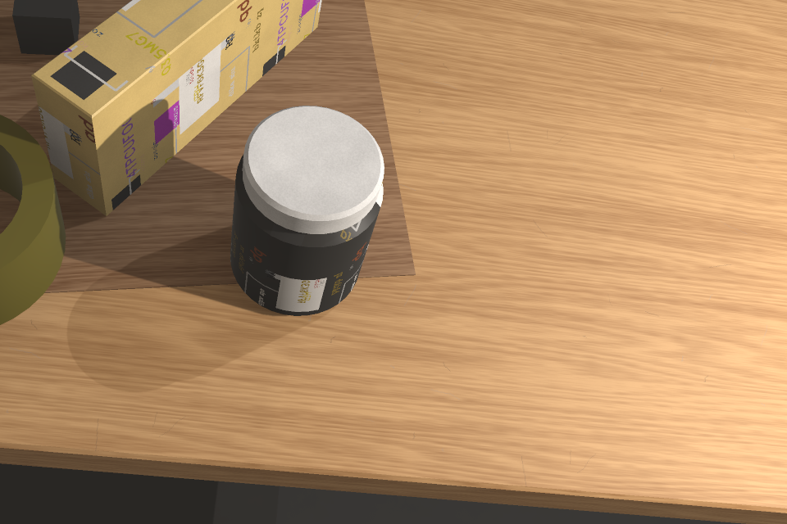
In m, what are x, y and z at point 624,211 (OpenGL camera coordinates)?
(0.140, 0.031, -0.560)

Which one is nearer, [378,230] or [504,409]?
[504,409]

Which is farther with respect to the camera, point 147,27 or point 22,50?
point 22,50

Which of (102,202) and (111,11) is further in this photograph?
(111,11)

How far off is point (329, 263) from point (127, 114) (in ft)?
0.401

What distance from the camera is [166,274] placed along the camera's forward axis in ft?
1.579

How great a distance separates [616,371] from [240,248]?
0.705 ft

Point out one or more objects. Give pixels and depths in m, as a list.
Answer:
- cube (46, 25): 0.517 m

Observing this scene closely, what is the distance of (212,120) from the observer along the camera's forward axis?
0.534 m

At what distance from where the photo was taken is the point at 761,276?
556mm

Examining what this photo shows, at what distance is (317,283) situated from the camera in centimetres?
44.9

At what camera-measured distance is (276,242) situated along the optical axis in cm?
41.9

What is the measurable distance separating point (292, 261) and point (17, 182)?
0.153 metres

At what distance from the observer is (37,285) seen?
0.452 meters

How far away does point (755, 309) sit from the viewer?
1.780 feet

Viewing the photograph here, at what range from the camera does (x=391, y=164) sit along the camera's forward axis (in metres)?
0.544

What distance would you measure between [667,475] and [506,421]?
89mm

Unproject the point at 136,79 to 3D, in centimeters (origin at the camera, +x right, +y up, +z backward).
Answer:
(-12.1, 8.6, -43.4)
